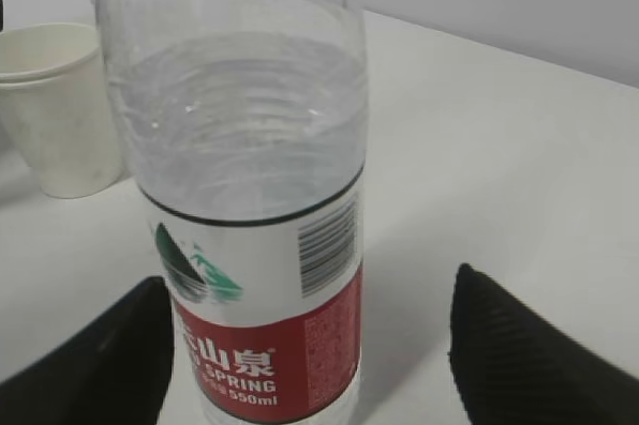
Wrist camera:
If you cut the photo in half but wanted to keep the cup seen at <39, 74>, which half would you throw away, right or left? -> Right.
If the photo were a map with north at the top, would the cup seen at <39, 74> be north of the bottle seen at <263, 196>? -> Yes.
If someone looks at this photo as it is, which side, right or left, should they search for the cup seen at <39, 74>? -> Left.
If the camera's near clipping plane were pushed steadily outward, which of the bottle seen at <263, 196> or the cup seen at <39, 74> would get clipped first? -> The bottle.
If you spun the picture half a turn, which of the cup seen at <39, 74> or the bottle seen at <263, 196> would sit higher in the frame? -> The bottle.
